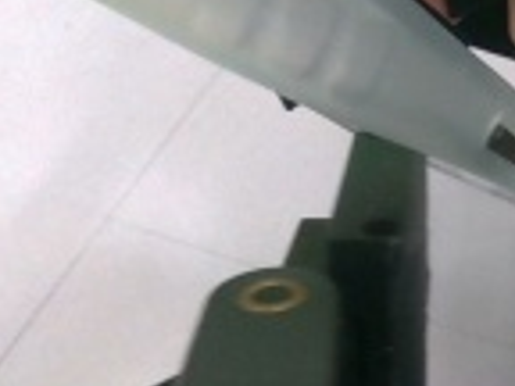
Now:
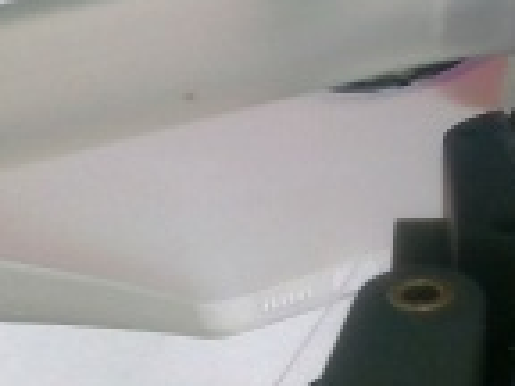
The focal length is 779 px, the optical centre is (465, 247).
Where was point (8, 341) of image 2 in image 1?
out of view
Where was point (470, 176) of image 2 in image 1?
on the gripper
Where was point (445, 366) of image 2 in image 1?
on the gripper
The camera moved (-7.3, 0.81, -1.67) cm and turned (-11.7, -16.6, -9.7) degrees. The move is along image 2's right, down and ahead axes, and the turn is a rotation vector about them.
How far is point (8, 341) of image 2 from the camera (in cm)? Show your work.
Match in image 1: out of view, so can't triangulate
Depth by eye ≈ 24.8 cm
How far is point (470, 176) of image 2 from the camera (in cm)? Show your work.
Match in image 1: it moves with the camera, so can't triangulate
Depth by eye ≈ 10.2 cm
